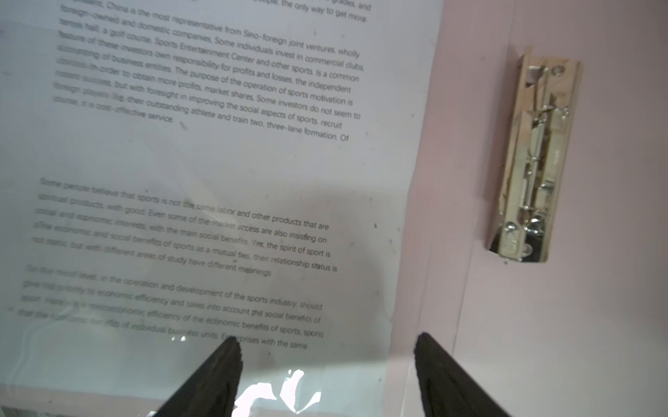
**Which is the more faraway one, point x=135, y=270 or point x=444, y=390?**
Point x=135, y=270.

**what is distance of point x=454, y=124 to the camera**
0.120m.

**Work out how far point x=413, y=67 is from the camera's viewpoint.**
0.122m.

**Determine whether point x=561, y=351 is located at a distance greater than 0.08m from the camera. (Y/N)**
Y.

